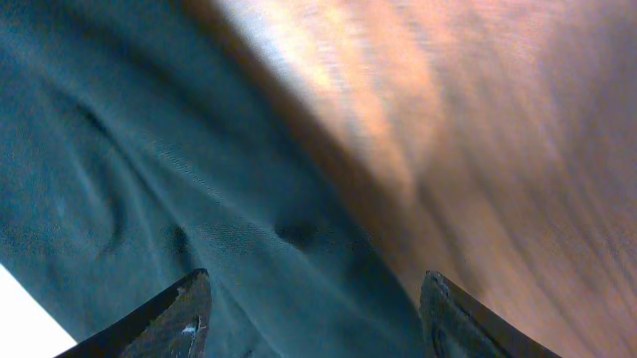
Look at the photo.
1. For alignment with the black fabric at (160, 178), is a left correction of the hand required?
Yes
2. Robot self-check: advance 6 centimetres in gripper direction; still short of the black fabric at (160, 178)?
Yes
